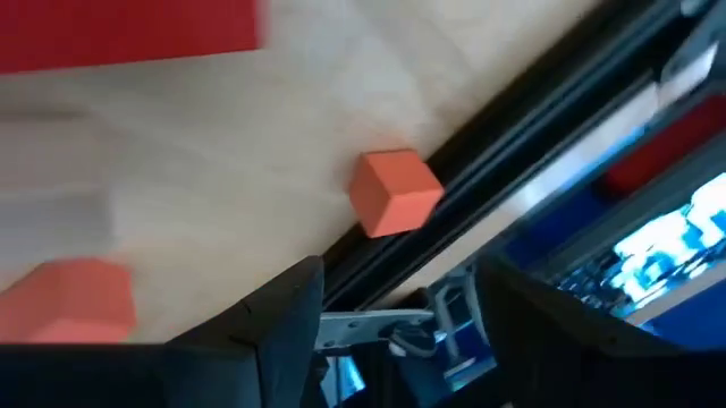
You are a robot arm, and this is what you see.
1. distance camera the point at [273, 274]
(A) 40.0 centimeters (B) 69.6 centimeters (C) 23.0 centimeters (D) 121.1 centimeters
(C)
2. How far off is the black frame rail located at [498, 180] from the point at [273, 274]?
(A) 15.3 centimeters (B) 7.4 centimeters
(A)
3. What's the depth to the black frame rail located at [498, 180]?
(A) 5.4 centimeters (B) 23.2 centimeters (C) 14.3 centimeters (D) 8.8 centimeters
(B)
4. Tell me how far into the scene the point at [380, 287] sits, measured from the camera.
(A) 10.7 centimeters (B) 6.7 centimeters (C) 27.7 centimeters (D) 17.2 centimeters
(C)
5. What distance separates the point at [124, 390] from the camera?
(A) 3.8 centimeters (B) 2.2 centimeters
(A)
6. Is the point at [617, 104] nearer to the camera than the point at [99, 219], or the other way round?
(A) the point at [99, 219] (B) the point at [617, 104]
(A)
7. camera to the point at [364, 197] distance pls
(A) 17.9 centimeters (B) 31.2 centimeters
(A)
